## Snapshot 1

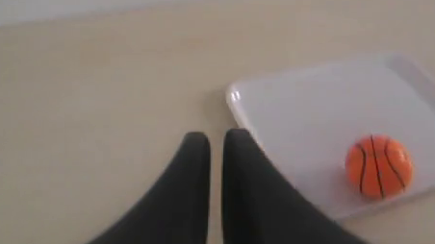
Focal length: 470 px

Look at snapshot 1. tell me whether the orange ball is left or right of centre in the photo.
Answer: right
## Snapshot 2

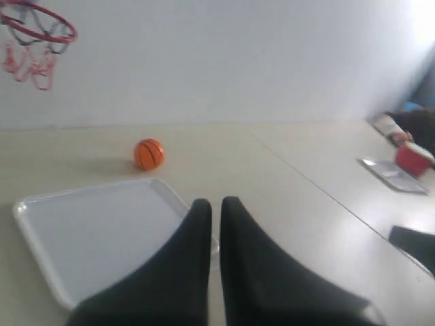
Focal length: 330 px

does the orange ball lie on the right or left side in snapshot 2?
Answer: left
